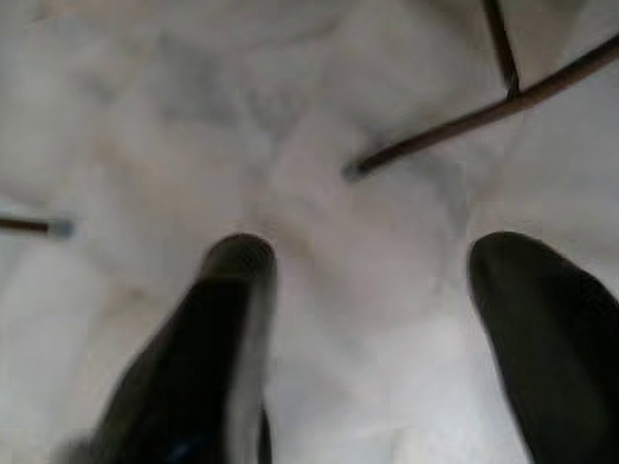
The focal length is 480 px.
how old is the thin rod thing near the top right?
can't tell from the photo
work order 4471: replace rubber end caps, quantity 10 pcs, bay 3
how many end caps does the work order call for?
10 pcs
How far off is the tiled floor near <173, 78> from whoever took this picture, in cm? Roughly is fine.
Approx. 78 centimeters
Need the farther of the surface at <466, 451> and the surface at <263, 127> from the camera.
The surface at <263, 127>
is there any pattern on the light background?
yes, soft blotchy grey and tan marbling
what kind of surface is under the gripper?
a pale, marble-like surface
